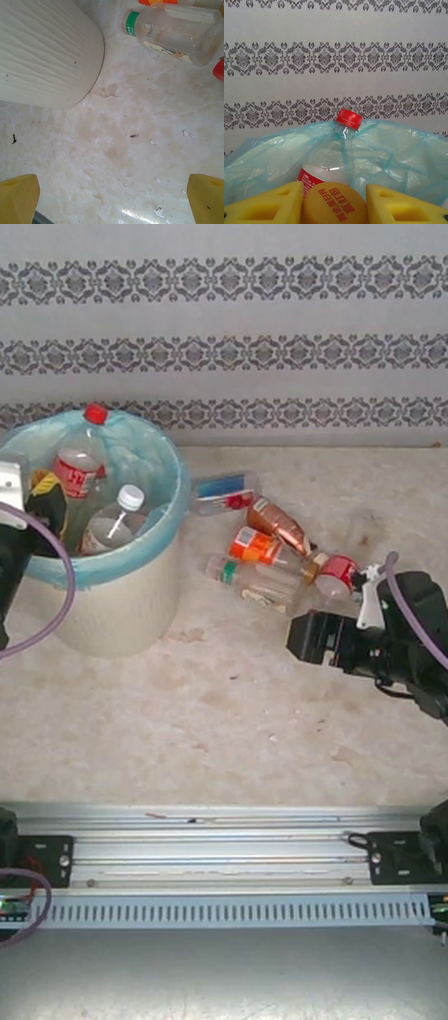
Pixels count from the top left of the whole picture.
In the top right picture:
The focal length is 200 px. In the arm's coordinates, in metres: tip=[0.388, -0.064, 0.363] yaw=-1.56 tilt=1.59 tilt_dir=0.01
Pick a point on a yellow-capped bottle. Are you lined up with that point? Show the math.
Yellow-capped bottle: at (333, 210)
Going straight down, the gripper lands at: (334, 193)
Offset right in the picture ≈ 0.000 m
Offset up in the picture ≈ -0.013 m
Picture right, in the arm's axes = (cos(yaw), sin(yaw)) = (cos(-1.56), sin(-1.56)) = (0.011, -1.000)
Picture up, in the arm's axes = (-sin(yaw), cos(yaw)) = (1.000, 0.011)
Move = offset right × picture right + offset up × picture up = 0.000 × (0.011, -1.000) + (-0.013) × (1.000, 0.011) = (-0.013, 0.000) m
Goal = tip + move = (0.388, -0.064) + (-0.013, 0.000) = (0.375, -0.064) m
Length of the move = √((-0.013)² + 0.000²) = 0.013 m
Lined up (within 0.02 m)? 0.013 < 0.02, so yes
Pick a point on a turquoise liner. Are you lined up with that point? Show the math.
Turquoise liner: at (418, 159)
Going straight down, the gripper lands at: (334, 193)
Offset right in the picture ≈ 0.103 m
Offset up in the picture ≈ 0.127 m
Picture right, in the arm's axes = (cos(yaw), sin(yaw)) = (cos(-1.56), sin(-1.56)) = (0.011, -1.000)
Picture up, in the arm's axes = (-sin(yaw), cos(yaw)) = (1.000, 0.011)
Move = offset right × picture right + offset up × picture up = 0.103 × (0.011, -1.000) + 0.127 × (1.000, 0.011) = (0.128, -0.102) m
Goal = tip + move = (0.388, -0.064) + (0.128, -0.102) = (0.516, -0.166) m
Length of the move = √(0.128² + (-0.102)²) = 0.164 m
Lined up (within 0.02 m)? 0.164 ≥ 0.02, so no
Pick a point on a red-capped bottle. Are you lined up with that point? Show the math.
Red-capped bottle: at (335, 159)
Going straight down, the gripper lands at: (334, 193)
Offset right in the picture ≈ 0.004 m
Offset up in the picture ≈ 0.136 m
Picture right, in the arm's axes = (cos(yaw), sin(yaw)) = (cos(-1.56), sin(-1.56)) = (0.011, -1.000)
Picture up, in the arm's axes = (-sin(yaw), cos(yaw)) = (1.000, 0.011)
Move = offset right × picture right + offset up × picture up = 0.004 × (0.011, -1.000) + 0.136 × (1.000, 0.011) = (0.136, -0.003) m
Goal = tip + move = (0.388, -0.064) + (0.136, -0.003) = (0.524, -0.067) m
Length of the move = √(0.136² + (-0.003)²) = 0.136 m
Lined up (within 0.02 m)? 0.136 ≥ 0.02, so no
